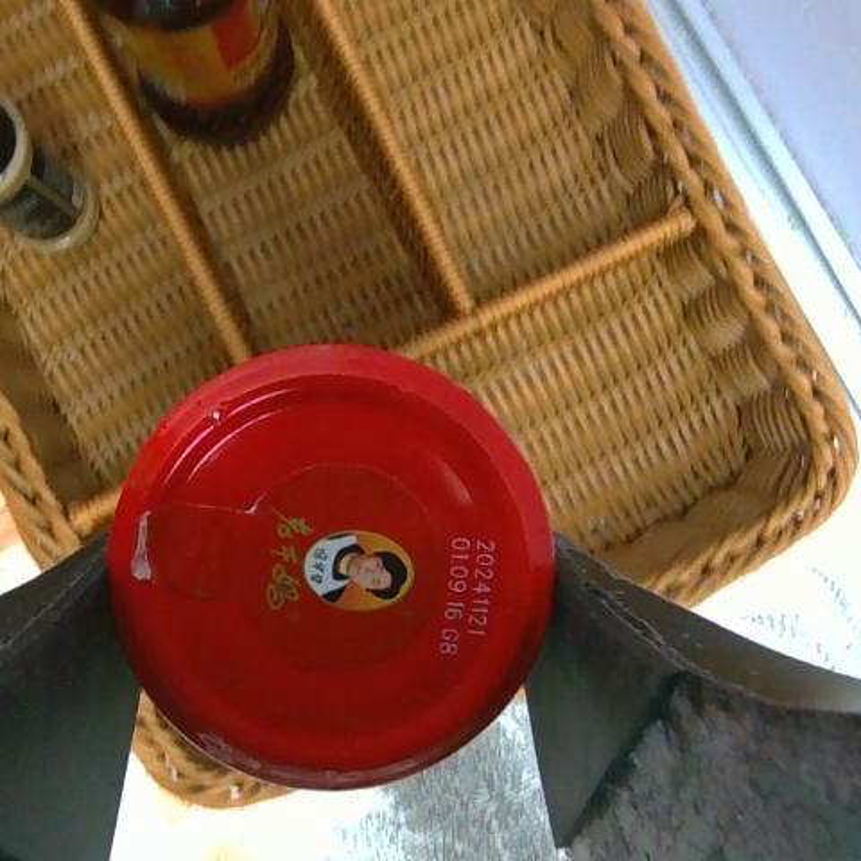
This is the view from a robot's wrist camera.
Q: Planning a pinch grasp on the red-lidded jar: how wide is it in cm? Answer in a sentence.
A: I'd estimate 6.5 cm.
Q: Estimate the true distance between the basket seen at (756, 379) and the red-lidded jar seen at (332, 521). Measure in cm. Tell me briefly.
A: ~26.2 cm
